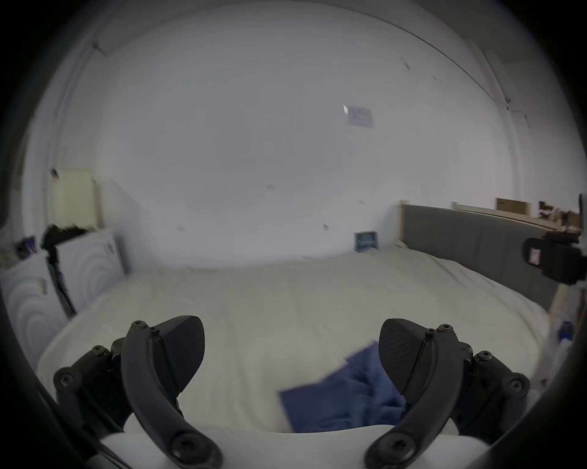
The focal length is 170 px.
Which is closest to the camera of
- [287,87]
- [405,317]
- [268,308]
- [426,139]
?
[405,317]

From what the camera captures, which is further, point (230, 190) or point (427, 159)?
point (427, 159)

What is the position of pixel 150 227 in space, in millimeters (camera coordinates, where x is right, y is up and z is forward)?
(-1044, 59, 989)

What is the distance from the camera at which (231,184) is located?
1.019 meters

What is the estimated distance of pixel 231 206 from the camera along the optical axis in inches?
41.10

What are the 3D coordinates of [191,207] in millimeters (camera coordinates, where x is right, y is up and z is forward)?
(-668, 185, 1009)

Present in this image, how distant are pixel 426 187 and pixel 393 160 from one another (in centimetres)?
44.0

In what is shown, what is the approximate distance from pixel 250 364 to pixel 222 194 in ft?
3.140

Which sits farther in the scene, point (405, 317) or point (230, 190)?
point (230, 190)

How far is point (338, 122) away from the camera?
101.9 centimetres

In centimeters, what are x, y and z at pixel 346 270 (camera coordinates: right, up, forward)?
(26.8, -18.1, 85.5)

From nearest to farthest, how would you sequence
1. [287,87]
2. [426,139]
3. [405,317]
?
1. [405,317]
2. [287,87]
3. [426,139]

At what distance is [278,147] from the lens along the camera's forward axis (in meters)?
1.011

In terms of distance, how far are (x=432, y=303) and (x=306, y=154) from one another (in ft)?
3.424

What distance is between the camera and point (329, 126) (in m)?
1.018

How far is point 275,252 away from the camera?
3.721 ft

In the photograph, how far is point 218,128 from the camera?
3.048 ft

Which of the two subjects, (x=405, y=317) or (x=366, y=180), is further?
(x=366, y=180)

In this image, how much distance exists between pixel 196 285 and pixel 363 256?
3.156ft

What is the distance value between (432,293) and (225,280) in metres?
0.942

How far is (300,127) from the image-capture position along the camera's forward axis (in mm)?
999

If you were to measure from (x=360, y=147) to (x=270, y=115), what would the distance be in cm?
65.4

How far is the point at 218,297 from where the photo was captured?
0.656 meters
